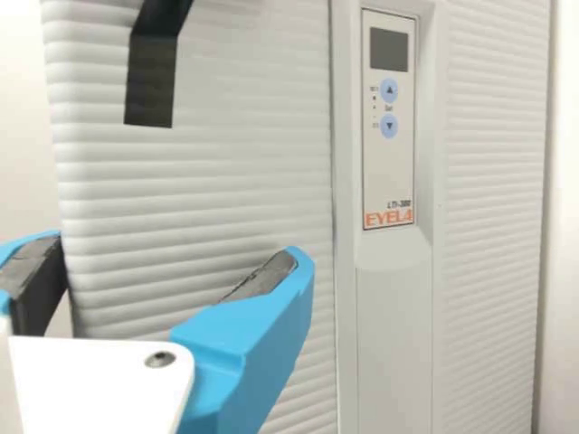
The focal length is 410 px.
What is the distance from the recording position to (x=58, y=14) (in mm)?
100
